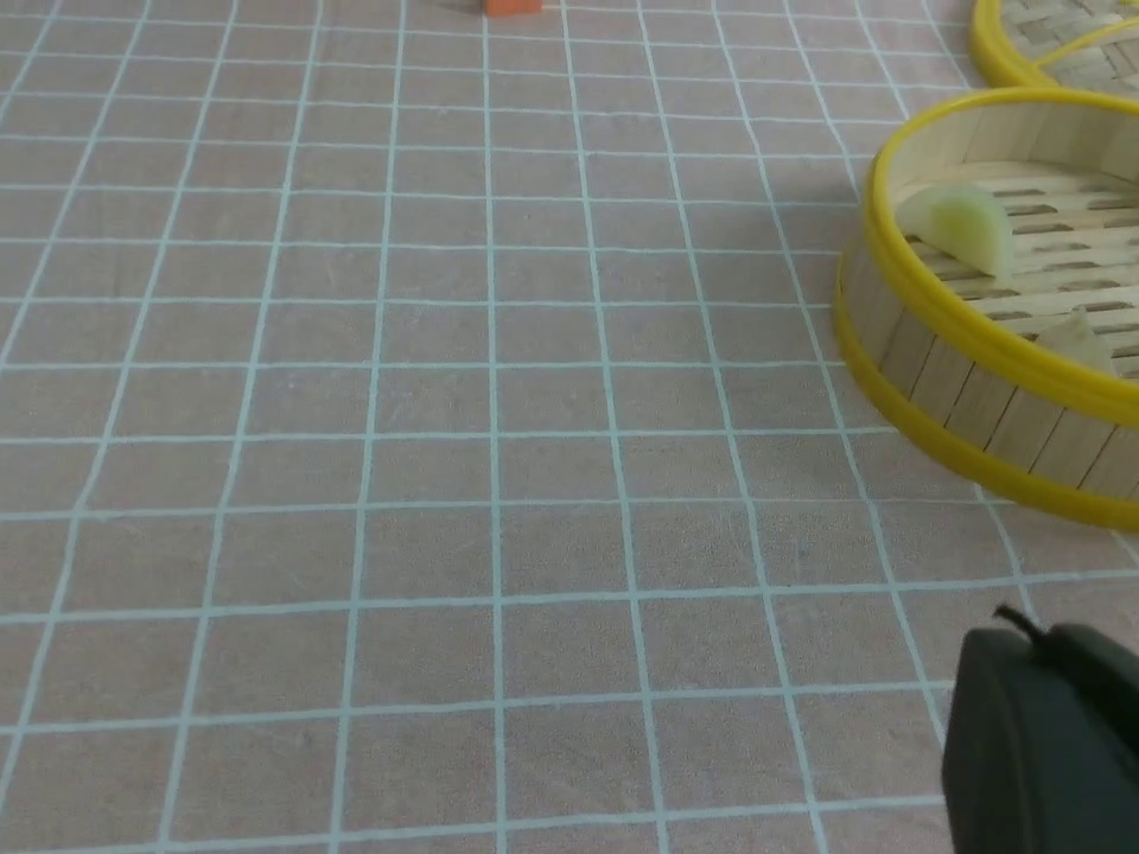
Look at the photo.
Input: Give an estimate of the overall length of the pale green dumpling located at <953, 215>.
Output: 2.0 in
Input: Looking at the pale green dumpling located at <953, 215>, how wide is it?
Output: 1.2 in
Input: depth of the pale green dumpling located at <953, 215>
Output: 18.9 in
